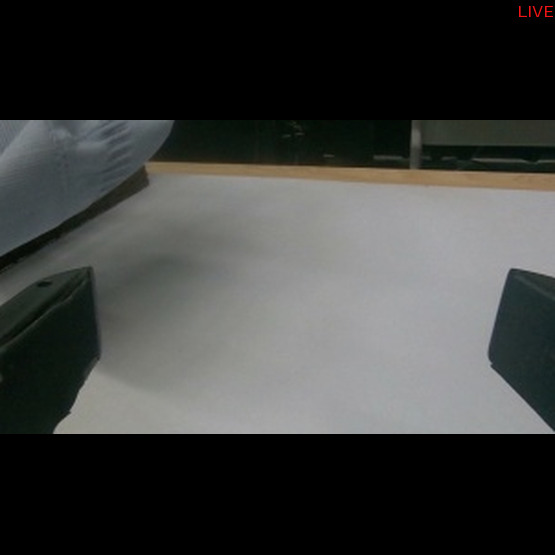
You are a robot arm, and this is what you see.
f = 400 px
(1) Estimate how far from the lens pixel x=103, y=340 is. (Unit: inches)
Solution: 11.0 inches
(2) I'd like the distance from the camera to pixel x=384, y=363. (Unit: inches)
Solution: 9.3 inches
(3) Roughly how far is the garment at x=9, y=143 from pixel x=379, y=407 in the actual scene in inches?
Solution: 9.1 inches
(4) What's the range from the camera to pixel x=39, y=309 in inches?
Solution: 2.7 inches
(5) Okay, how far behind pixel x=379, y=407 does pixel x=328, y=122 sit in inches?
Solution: 66.2 inches
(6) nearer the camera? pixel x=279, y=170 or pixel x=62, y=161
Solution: Pixel x=62, y=161
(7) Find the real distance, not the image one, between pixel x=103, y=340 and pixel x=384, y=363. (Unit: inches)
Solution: 7.5 inches
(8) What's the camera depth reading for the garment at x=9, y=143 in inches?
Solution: 7.4 inches
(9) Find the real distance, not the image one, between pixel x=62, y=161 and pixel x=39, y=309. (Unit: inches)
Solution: 6.1 inches
